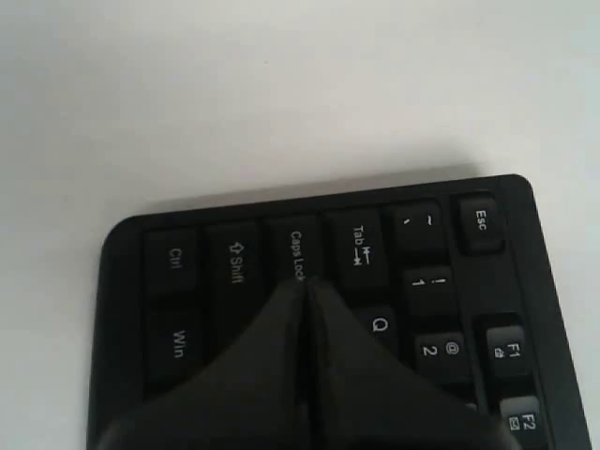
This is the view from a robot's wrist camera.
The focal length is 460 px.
To bring the jaws onto the keyboard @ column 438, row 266 vertically in the wrist view, the gripper should travel 1.0cm up.
To center on the keyboard, the arm must translate right.
The forward distance from the fingertips along the gripper's axis to the keyboard is 2.0cm.
